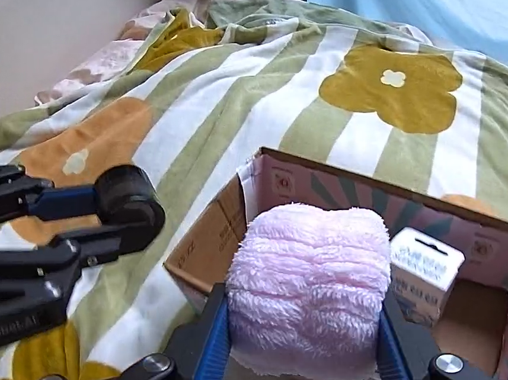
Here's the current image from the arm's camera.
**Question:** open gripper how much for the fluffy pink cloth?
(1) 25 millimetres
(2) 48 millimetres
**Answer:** (2) 48 millimetres

